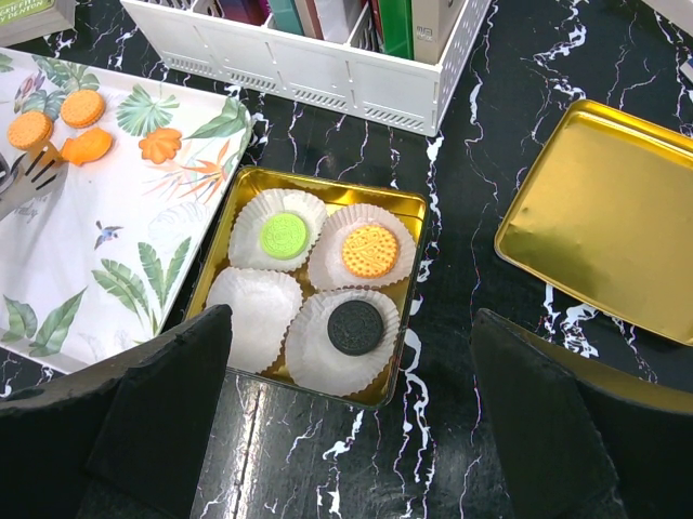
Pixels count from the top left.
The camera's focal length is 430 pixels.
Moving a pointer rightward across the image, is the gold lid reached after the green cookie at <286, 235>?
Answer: yes
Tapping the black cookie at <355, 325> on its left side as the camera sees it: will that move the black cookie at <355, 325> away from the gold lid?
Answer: no
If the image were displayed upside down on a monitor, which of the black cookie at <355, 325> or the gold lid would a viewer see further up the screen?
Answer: the black cookie
